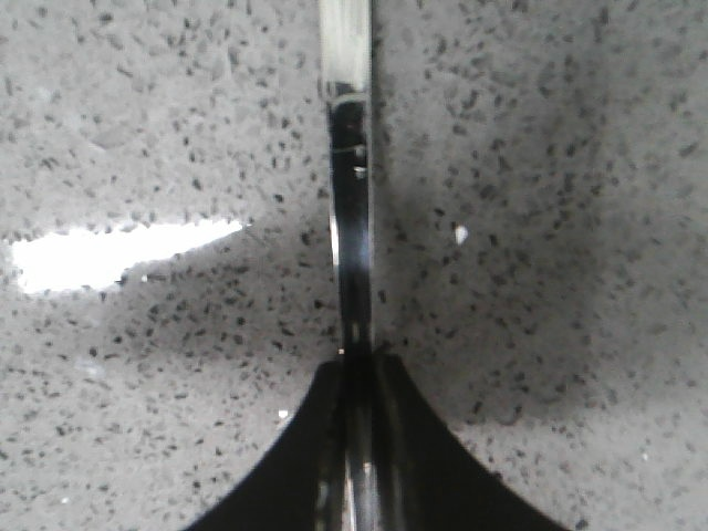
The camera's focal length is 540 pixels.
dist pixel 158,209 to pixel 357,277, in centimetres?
~4.3 centimetres.
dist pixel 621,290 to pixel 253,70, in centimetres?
~8.9 centimetres.
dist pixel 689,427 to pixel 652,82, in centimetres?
~8.1 centimetres.
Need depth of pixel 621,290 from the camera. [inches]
~4.7 inches.
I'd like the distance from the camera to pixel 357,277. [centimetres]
~11.4 centimetres.
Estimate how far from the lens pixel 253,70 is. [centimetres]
~10.2 centimetres.
